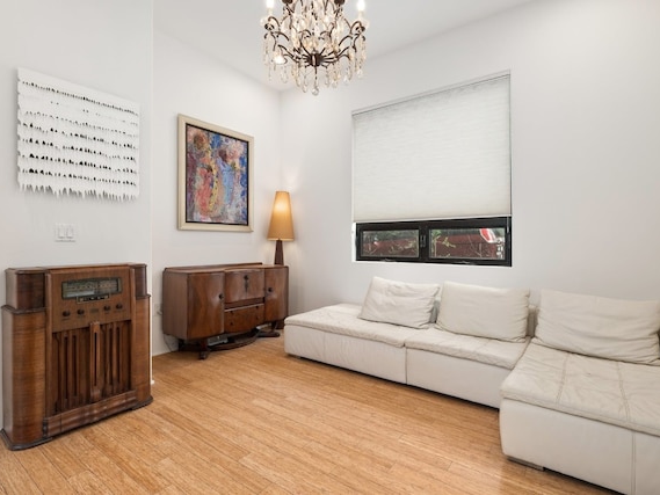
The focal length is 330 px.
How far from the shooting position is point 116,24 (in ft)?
8.42

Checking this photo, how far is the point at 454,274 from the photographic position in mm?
3328

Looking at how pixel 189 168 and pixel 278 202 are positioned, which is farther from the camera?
pixel 278 202

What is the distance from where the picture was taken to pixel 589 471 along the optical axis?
156cm

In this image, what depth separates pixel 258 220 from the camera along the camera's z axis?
4.52m

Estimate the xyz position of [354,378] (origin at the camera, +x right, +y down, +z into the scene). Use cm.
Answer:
(22, 117, 297)

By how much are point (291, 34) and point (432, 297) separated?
243 centimetres

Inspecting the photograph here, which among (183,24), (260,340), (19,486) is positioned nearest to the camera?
(19,486)

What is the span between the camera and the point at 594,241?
2.63m

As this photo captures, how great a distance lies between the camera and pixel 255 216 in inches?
177

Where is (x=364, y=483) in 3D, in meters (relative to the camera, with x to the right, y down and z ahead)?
(0.17, 1.17, 1.64)

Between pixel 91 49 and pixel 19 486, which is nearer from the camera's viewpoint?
pixel 19 486

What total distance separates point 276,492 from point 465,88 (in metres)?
3.60

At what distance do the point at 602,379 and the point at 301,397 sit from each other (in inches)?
77.8

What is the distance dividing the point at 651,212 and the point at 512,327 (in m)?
1.33

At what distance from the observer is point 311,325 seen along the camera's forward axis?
129 inches

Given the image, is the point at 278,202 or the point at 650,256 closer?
the point at 650,256

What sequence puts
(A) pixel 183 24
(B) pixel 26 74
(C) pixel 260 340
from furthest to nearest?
1. (C) pixel 260 340
2. (A) pixel 183 24
3. (B) pixel 26 74

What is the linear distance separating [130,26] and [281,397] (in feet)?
10.2

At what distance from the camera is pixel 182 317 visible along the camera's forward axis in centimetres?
331

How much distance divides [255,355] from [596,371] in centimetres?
288

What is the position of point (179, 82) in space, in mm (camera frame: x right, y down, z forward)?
(-1630, -1783, 3661)

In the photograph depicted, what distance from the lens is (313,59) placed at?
2185 millimetres
